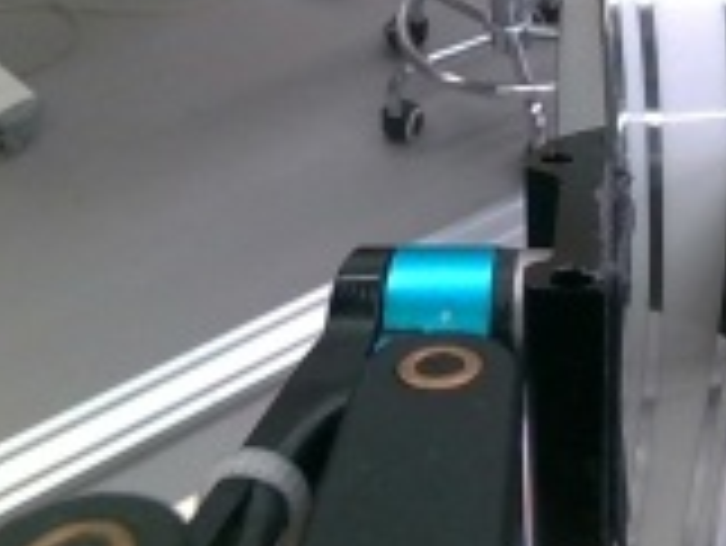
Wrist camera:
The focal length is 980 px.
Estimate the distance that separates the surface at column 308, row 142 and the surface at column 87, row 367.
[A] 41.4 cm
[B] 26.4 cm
A
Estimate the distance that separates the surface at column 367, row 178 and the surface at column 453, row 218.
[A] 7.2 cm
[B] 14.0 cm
B
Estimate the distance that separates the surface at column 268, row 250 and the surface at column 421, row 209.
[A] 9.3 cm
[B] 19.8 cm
B
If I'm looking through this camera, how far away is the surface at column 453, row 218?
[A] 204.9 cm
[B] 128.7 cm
B
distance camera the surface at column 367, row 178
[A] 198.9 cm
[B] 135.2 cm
B
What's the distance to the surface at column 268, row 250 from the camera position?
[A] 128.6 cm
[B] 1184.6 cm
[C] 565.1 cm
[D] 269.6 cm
A
